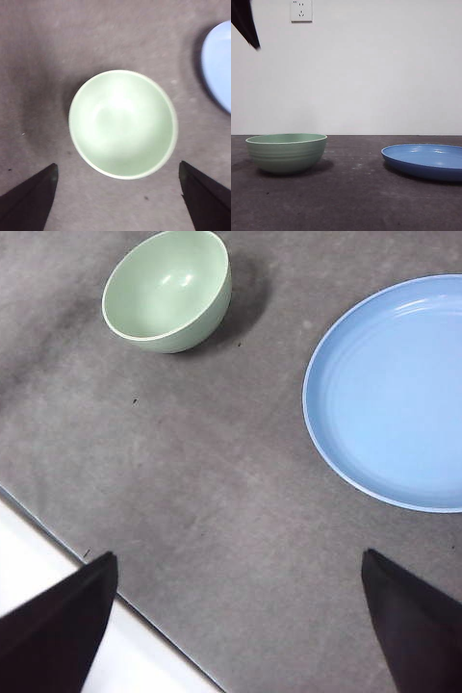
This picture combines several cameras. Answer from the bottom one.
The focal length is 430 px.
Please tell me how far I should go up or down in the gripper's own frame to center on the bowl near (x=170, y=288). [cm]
Up by 8 centimetres.

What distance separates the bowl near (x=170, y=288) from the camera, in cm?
Approximately 48 centimetres.

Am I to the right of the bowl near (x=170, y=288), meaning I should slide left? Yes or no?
Yes.

